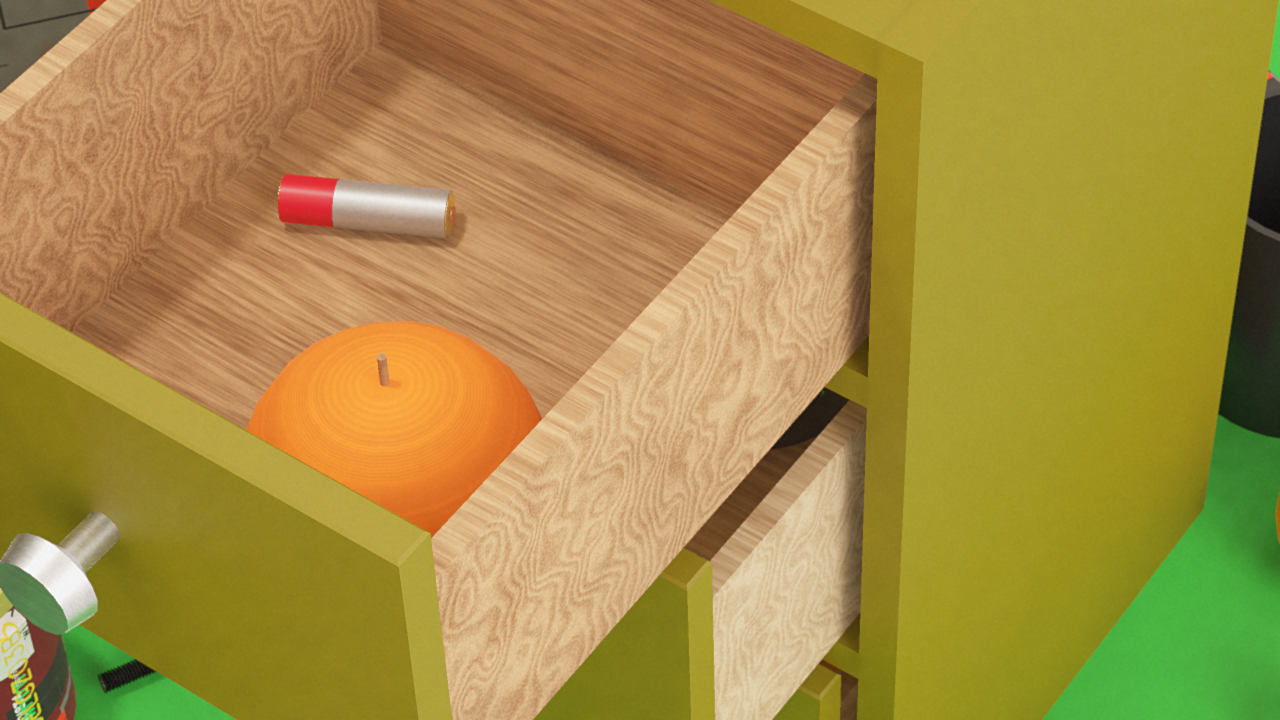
the battery at pixel <366, 206> vs the spot at <1198, 467> closest - the battery at pixel <366, 206>
estimated depth of the spot at <1090, 441> - 46.0 in
the spot at <949, 717> depth value - 46.1 in
distance between the battery at pixel <366, 206> and the spot at <1090, 441> - 10.7 in
distance camera to the spot at <332, 179> - 41.0 in
3D dist the spot at <1101, 471> to the spot at <182, 126> - 13.7 in
depth reading for the spot at <182, 126> - 40.4 in
